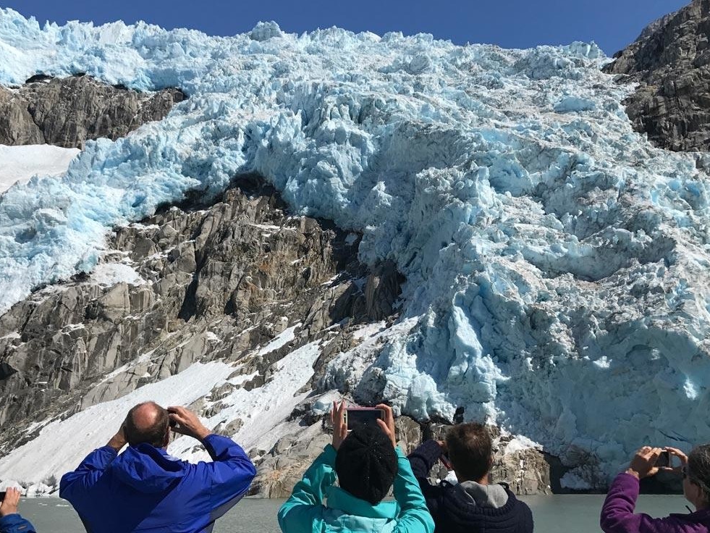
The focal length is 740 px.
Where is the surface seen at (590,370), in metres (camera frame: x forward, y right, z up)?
(20.70, 6.47, -2.85)

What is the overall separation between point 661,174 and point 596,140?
4.75 metres

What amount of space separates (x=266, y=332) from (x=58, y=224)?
11902mm

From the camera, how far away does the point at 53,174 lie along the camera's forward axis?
1805 inches

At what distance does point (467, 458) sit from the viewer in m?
2.84

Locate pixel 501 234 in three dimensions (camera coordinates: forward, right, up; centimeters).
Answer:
(2492, 488, 105)

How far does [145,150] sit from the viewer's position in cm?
3820

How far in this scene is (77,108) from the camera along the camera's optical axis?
2210 inches

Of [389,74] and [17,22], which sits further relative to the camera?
[17,22]

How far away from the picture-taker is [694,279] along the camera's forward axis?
20926mm

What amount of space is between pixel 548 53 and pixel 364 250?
64.5 ft

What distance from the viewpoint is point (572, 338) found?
21.8m

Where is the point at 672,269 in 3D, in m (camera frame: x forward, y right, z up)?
(21.50, 8.97, -0.09)

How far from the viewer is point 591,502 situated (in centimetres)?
1803

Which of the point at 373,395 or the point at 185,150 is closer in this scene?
the point at 373,395

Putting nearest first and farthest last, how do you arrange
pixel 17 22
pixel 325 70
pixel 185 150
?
pixel 185 150 → pixel 325 70 → pixel 17 22

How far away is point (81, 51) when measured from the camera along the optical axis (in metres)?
59.3

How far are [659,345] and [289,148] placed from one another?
842 inches

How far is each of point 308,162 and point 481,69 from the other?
49.0 feet

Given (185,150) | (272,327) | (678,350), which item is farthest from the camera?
(185,150)

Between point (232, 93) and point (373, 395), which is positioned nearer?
point (373, 395)

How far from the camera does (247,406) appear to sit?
26.3 m

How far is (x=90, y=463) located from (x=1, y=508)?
0.38 meters
